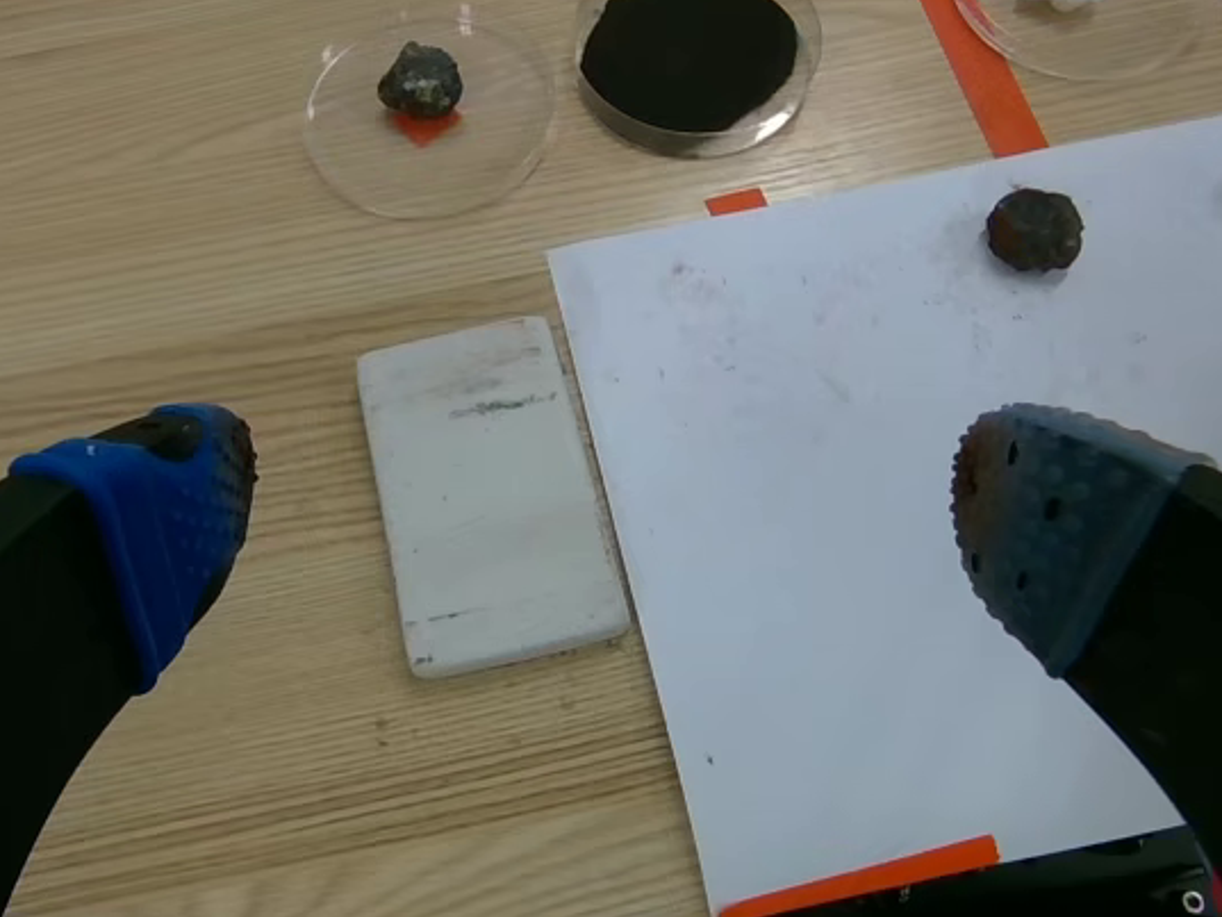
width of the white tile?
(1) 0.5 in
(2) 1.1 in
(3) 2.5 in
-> (3)
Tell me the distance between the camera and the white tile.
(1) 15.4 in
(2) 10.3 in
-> (2)
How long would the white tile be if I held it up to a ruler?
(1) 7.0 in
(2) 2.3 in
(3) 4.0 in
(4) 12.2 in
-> (3)
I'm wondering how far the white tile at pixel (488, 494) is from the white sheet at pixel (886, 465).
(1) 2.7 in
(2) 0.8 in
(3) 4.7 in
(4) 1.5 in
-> (3)
